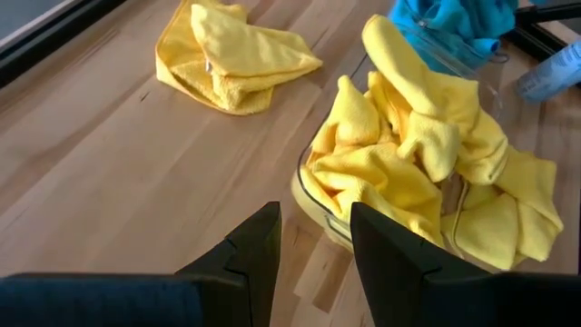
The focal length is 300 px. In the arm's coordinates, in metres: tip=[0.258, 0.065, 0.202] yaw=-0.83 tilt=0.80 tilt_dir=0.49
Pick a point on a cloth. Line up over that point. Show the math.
Cloth: pixel (224, 59)
Spot straight below the gripper: (251, 269)
Error right in the picture ≈ -0.049 m
Error up in the picture ≈ 0.232 m
Picture right, in the arm's axes = (cos(yaw), sin(yaw)) = (cos(-0.83), sin(-0.83)) = (0.675, -0.738)
Picture up, in the arm's axes = (-sin(yaw), cos(yaw)) = (0.738, 0.675)
Move = error right · picture right + error up · picture up = -0.049 · (0.675, -0.738) + 0.232 · (0.738, 0.675) = (0.138, 0.193) m
New position = tip + move = (0.258, 0.065) + (0.138, 0.193) = (0.396, 0.258) m
Length of the move = √(0.138² + 0.193²) = 0.237 m
Already lined up (within 0.02 m)? 0.237 ≥ 0.02, so no
